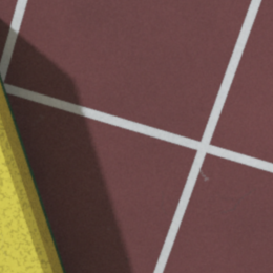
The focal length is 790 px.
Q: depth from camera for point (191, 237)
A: 22.6 cm
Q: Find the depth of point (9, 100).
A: 21.0 cm
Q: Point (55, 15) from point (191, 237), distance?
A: 7.3 cm
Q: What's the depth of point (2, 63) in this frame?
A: 21.0 cm
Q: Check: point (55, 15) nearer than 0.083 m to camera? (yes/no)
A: No
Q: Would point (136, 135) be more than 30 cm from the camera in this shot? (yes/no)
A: No
